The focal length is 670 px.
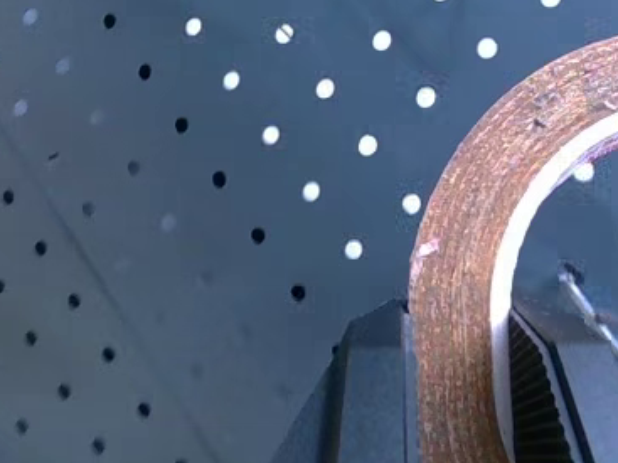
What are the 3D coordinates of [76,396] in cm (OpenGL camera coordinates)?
(-9.1, -6.5, -27.0)

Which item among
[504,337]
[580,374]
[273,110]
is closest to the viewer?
[580,374]

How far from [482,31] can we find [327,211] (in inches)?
2.95

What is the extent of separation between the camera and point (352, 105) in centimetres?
21.8

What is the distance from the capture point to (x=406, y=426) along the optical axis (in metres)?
0.07

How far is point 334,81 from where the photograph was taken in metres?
0.22

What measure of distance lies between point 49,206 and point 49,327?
0.157 ft

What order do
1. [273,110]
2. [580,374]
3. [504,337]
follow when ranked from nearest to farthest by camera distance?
[580,374]
[504,337]
[273,110]

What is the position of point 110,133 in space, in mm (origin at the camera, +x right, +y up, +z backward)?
(-72, 36, -255)

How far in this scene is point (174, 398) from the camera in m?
0.25

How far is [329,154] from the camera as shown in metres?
0.22

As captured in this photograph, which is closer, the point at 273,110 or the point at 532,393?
the point at 532,393

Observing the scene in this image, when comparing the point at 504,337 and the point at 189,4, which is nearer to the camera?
the point at 504,337

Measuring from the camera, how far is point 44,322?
27.3 centimetres

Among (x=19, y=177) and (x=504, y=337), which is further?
(x=19, y=177)

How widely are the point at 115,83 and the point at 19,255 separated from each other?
0.08 m

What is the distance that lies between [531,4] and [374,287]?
0.10 metres

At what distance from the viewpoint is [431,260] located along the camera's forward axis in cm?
9.9

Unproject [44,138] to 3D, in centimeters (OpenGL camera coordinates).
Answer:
(-10.0, 3.5, -26.6)

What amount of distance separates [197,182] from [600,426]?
0.19 metres

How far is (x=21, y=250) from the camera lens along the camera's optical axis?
27.5cm

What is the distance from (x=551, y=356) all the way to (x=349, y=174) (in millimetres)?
148

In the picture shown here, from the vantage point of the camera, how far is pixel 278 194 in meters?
0.23
